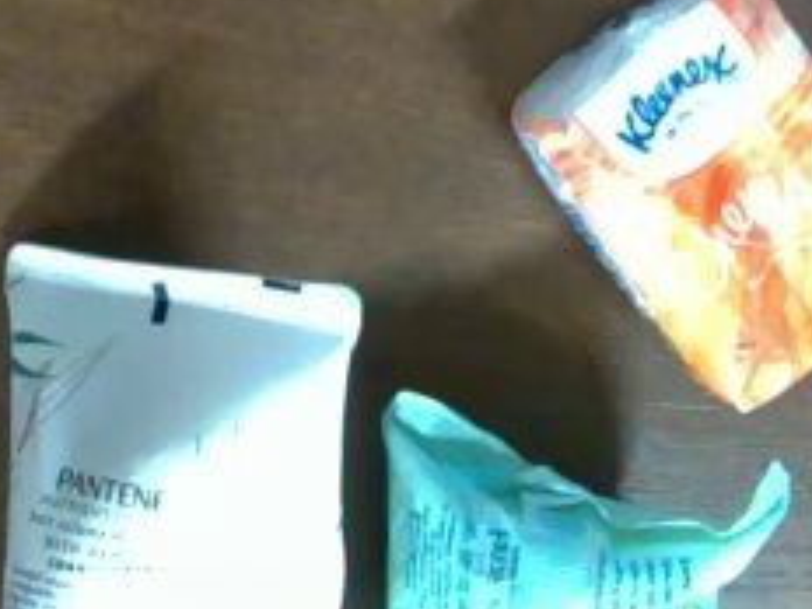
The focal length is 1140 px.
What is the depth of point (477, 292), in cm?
24.2
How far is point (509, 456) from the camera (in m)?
0.221
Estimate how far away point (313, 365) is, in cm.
19.8
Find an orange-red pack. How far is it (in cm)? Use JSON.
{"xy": [712, 166], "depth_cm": 21.6}
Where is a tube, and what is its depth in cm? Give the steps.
Position in the image: (176, 362)
Endpoints: (7, 514), (336, 520)
Size in the image = √((336 − 7)² + (520 − 514)²) = 329 px
Real size ≈ 6.0 cm
Distance = focal length × real size ÷ size in the image = 1140 × 6.0 ÷ 329 = 20.8 cm
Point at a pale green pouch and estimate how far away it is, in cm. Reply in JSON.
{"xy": [554, 586], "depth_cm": 20.4}
